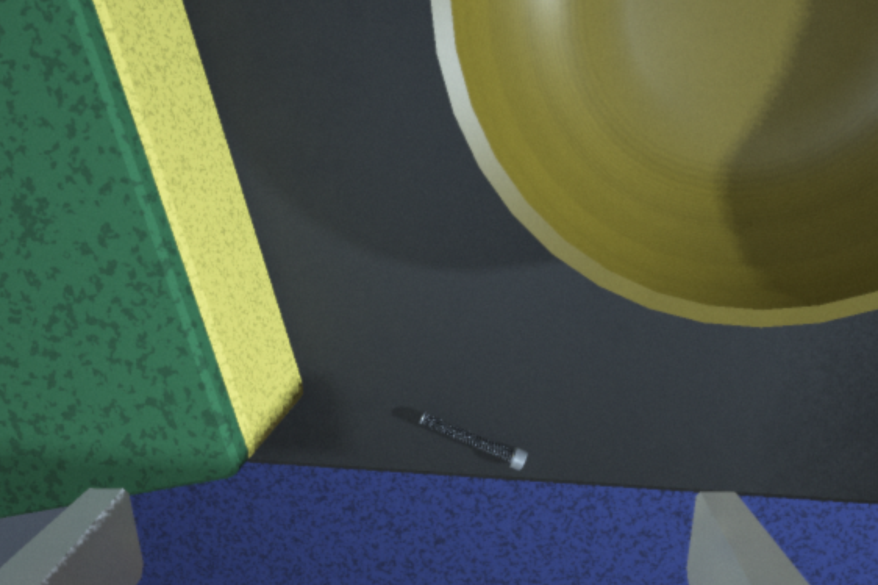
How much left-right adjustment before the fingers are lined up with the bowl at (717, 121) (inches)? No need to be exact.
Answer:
2 inches right
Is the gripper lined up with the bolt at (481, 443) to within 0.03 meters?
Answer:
Yes
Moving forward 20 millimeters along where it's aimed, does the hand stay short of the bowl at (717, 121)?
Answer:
Yes
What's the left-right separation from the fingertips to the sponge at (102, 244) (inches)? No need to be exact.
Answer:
2 inches left
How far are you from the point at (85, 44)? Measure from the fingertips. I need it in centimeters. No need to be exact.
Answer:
~9 centimeters
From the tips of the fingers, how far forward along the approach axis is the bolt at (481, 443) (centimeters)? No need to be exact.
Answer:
~4 centimeters
